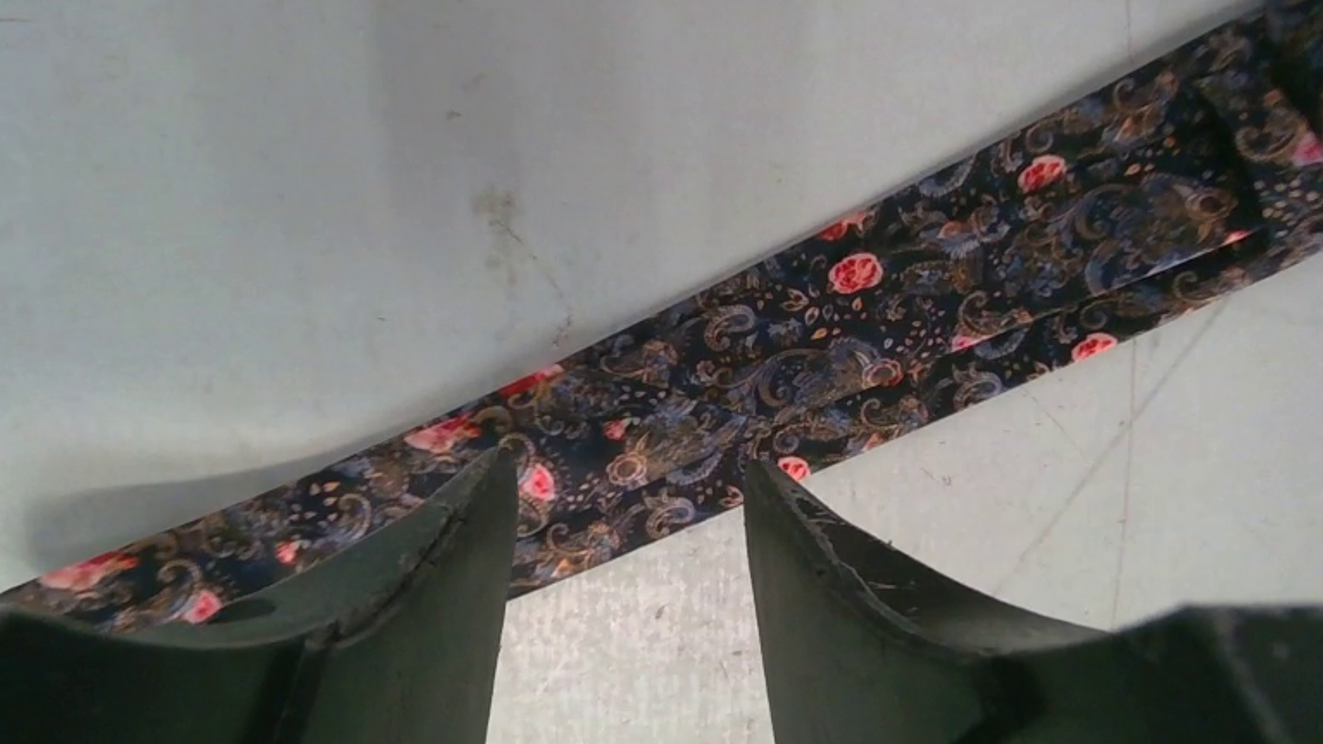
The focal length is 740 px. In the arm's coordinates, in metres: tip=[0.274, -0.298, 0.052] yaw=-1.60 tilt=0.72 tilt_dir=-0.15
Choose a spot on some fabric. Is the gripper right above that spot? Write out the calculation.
Fabric: pixel (1180, 185)
Spot straight below the gripper: (611, 438)
Gap right in the picture ≈ 0.144 m
Gap up in the picture ≈ 0.060 m
Picture right, in the arm's axes = (cos(yaw), sin(yaw)) = (cos(-1.60), sin(-1.60)) = (-0.029, -1.000)
Picture up, in the arm's axes = (-sin(yaw), cos(yaw)) = (1.000, -0.029)
Move = gap right × picture right + gap up × picture up = 0.144 × (-0.029, -1.000) + 0.060 × (1.000, -0.029) = (0.056, -0.146) m
Target = tip + move = (0.274, -0.298) + (0.056, -0.146) = (0.330, -0.444) m
Length of the move = √(0.056² + (-0.146)²) = 0.156 m
Lined up (within 0.02 m)? 0.156 ≥ 0.02, so no
